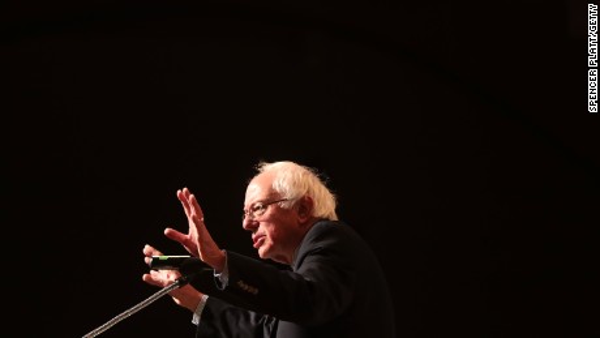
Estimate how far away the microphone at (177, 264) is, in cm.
629.9
